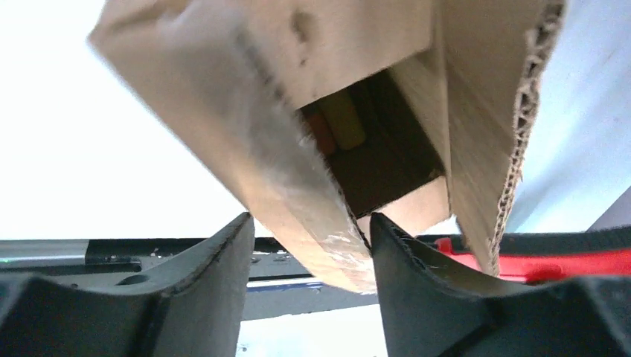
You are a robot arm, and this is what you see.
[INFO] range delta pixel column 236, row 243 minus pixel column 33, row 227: -5.1 inches.
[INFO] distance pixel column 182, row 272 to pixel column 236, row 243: 1.3 inches.
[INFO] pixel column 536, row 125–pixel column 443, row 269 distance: 15.1 inches.
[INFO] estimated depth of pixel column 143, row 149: 9.2 inches.
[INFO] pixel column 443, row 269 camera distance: 3.1 inches.
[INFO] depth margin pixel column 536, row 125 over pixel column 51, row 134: 6.6 inches.
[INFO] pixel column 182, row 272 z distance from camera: 3.0 inches.
